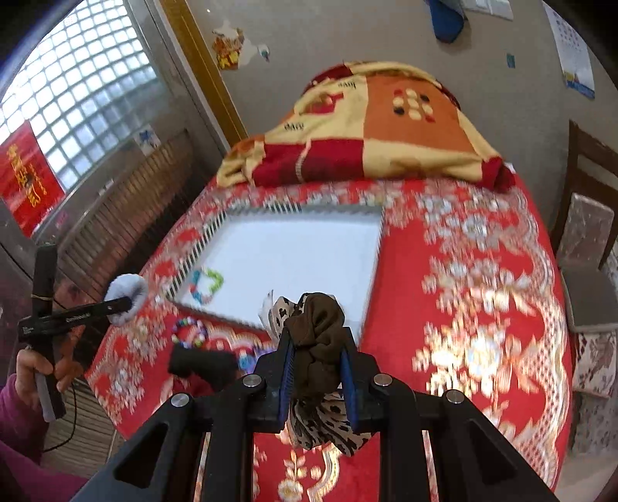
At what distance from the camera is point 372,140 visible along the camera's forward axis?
1.447 ft

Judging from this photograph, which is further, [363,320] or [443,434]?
[363,320]

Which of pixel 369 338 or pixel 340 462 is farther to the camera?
pixel 369 338

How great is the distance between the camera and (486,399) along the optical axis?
0.588 ft

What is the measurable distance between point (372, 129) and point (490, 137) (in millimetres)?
509

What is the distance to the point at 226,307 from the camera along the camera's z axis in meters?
0.35

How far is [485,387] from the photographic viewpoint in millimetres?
188

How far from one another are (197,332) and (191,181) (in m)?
0.63

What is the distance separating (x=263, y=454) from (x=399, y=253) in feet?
1.06

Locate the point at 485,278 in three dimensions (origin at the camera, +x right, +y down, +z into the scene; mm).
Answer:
(241, 7, 264)

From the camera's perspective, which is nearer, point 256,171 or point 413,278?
point 413,278

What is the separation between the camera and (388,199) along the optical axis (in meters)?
0.41

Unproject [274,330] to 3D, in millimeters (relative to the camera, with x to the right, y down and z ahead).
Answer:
(-23, 36, 148)

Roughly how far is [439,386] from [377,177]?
40.7 centimetres

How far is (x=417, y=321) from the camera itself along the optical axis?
0.863ft

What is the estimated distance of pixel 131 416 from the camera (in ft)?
0.88

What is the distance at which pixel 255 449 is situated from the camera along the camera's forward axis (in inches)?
8.51
